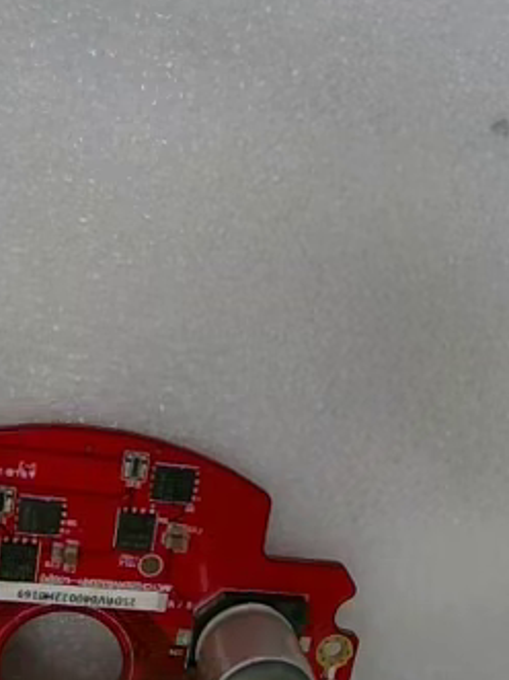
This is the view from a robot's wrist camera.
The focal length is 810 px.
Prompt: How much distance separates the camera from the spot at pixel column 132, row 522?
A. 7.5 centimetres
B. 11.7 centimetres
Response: B. 11.7 centimetres

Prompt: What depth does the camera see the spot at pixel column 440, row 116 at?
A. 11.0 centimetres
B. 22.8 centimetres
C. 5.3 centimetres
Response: A. 11.0 centimetres

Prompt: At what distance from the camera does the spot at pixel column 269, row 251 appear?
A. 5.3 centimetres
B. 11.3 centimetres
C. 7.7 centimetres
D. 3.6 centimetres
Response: B. 11.3 centimetres

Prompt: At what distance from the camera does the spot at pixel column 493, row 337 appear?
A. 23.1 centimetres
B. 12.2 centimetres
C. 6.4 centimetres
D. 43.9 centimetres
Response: B. 12.2 centimetres

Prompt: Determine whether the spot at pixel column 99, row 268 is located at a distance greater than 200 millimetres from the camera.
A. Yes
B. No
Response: B. No

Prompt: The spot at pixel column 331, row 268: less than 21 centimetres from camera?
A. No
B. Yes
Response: B. Yes

